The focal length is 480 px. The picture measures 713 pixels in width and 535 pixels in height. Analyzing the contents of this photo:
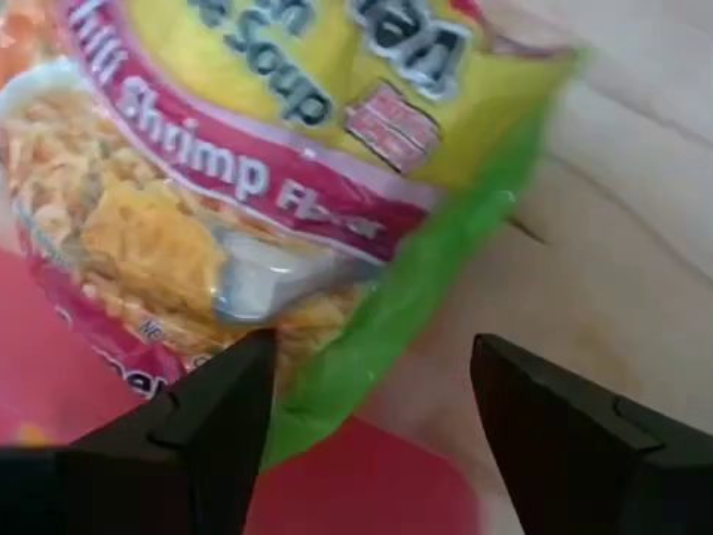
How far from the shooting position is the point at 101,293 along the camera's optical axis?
110 mm

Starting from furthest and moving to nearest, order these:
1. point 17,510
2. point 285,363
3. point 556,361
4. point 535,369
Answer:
point 556,361 → point 285,363 → point 535,369 → point 17,510

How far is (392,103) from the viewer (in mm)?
91

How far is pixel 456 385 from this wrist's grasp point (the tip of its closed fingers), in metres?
0.04

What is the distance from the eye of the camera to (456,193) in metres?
0.09

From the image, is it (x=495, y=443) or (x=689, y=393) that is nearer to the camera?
(x=495, y=443)

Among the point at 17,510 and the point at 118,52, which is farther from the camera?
the point at 118,52

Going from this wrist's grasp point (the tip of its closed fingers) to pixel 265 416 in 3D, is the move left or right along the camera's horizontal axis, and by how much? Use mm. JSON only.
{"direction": "left", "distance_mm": 24}

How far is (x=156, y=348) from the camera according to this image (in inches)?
4.29

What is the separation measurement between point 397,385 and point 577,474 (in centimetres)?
7.6

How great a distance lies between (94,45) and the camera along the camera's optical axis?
10.3cm

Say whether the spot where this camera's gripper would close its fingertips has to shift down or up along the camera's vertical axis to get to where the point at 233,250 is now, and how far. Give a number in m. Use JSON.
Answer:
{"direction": "up", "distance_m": 0.023}

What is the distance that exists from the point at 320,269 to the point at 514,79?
52 millimetres

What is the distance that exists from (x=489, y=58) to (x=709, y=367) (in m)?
0.09

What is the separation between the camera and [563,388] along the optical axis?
0.253 ft

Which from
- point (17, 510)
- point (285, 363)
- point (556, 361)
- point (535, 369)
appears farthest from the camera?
point (556, 361)

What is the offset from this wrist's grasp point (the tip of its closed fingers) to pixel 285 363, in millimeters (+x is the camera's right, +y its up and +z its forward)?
(-20, -2, -4)

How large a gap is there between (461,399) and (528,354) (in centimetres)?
4.9

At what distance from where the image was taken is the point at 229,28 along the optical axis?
9.4 cm

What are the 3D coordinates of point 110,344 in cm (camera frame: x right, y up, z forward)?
(-5.9, -1.8, 11.2)

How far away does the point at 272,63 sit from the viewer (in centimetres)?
9.3

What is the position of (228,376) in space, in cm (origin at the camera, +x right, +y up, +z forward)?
(-2.1, -1.8, 7.8)

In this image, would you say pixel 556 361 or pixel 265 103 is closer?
pixel 265 103

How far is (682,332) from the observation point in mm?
117

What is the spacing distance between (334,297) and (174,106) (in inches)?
2.05

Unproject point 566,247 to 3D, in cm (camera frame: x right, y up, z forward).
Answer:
(5.2, 0.5, 12.3)

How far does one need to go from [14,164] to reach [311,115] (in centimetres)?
7.9
